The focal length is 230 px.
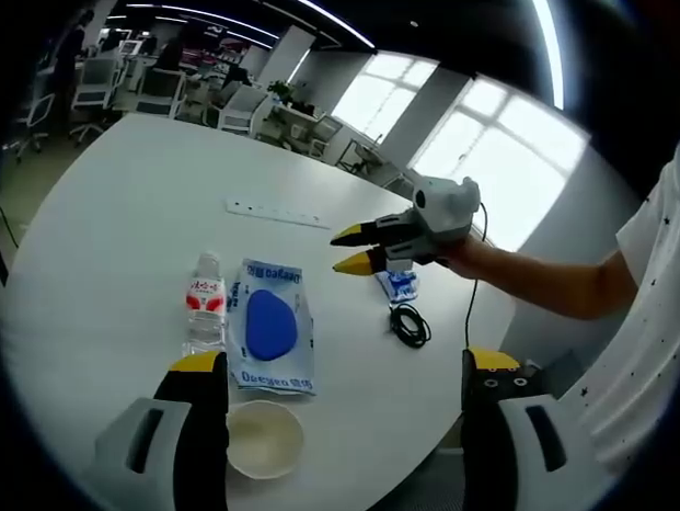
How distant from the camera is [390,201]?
1334 mm

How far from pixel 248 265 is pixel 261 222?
16.4 centimetres

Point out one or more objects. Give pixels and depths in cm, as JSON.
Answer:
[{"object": "cup", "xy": [264, 438], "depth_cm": 16.3}]

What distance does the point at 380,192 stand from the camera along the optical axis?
4.495ft

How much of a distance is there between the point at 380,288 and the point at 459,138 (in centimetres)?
270.1

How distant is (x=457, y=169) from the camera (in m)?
2.354

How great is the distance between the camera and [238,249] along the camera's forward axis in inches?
15.17

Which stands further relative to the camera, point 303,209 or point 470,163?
point 470,163

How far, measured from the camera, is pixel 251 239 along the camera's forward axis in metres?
0.425

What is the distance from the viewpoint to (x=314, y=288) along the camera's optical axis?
0.422 meters

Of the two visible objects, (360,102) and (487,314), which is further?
(360,102)

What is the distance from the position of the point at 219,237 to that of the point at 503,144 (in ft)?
9.296

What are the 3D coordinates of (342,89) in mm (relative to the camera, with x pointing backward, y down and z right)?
(-3903, -3455, 26)

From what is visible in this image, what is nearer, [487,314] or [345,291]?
[345,291]

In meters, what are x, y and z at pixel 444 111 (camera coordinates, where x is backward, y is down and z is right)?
(-2.361, -1.884, 1.354)

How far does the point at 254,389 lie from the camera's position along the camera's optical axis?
0.744 feet

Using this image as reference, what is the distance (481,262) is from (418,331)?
0.866ft

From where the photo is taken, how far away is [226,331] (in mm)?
256
